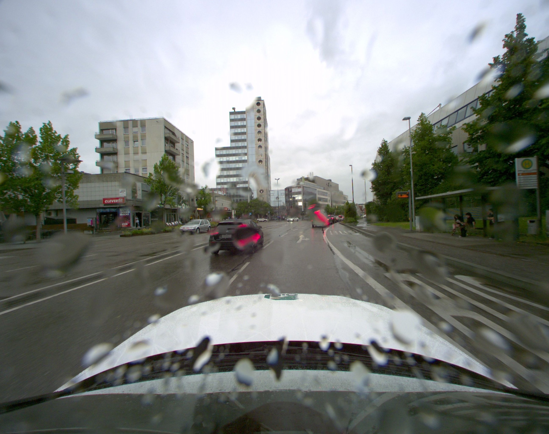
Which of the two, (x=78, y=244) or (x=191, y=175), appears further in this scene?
(x=191, y=175)

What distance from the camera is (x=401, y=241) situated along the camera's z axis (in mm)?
9729

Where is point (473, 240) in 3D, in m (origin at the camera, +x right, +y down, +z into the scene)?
(8.88, 1.12, 9.37)

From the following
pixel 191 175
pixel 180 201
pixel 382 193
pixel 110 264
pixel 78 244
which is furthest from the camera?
pixel 191 175

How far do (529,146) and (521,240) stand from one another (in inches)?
350

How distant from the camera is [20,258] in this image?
8.57 meters

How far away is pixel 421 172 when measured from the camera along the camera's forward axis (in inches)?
886

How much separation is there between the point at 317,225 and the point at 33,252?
81.4ft

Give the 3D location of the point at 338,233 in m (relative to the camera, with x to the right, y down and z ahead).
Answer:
(4.79, 1.36, 16.25)

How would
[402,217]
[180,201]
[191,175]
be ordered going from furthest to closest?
[191,175] > [180,201] > [402,217]

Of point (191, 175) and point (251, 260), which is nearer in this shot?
point (251, 260)

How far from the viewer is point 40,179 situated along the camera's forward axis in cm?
1568

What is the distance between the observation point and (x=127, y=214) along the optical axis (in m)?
29.1

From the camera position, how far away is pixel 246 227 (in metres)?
7.75

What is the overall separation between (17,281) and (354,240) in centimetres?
1272

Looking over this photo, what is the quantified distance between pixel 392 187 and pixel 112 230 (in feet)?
126

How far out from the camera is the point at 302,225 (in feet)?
96.6

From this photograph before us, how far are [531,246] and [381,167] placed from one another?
88.7 feet

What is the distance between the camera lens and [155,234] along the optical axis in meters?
21.0

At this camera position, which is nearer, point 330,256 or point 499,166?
point 330,256

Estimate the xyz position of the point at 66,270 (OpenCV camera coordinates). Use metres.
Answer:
(-6.42, 1.65, 6.23)

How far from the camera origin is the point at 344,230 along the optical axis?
63.1 feet

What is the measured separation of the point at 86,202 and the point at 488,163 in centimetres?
4425
